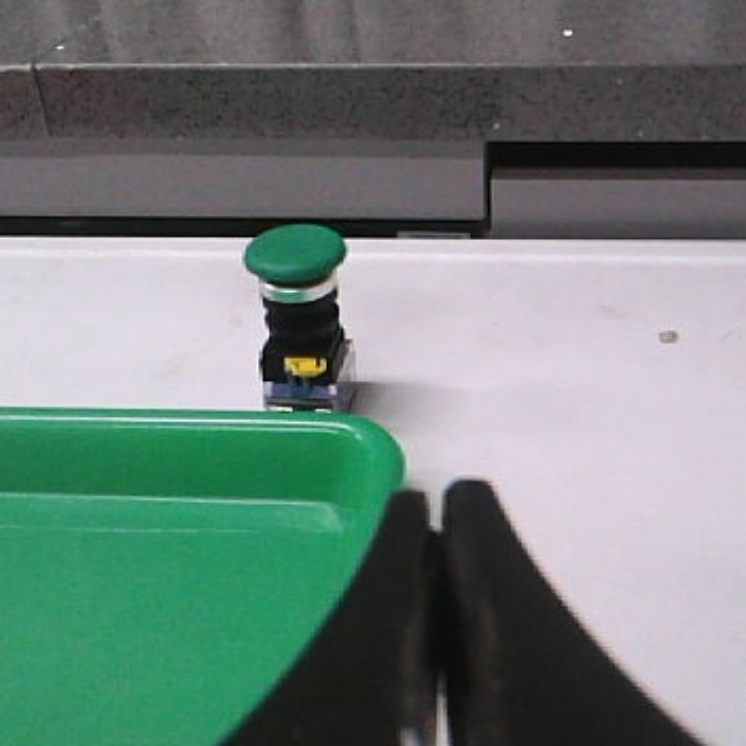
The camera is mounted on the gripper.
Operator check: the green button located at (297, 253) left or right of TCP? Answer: Should be left.
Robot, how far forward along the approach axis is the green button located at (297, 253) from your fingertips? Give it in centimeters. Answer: Approximately 26.5 cm.
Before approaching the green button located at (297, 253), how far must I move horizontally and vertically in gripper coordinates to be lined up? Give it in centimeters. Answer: It's 5.4 cm to the left and 5.4 cm down in the gripper's frame.
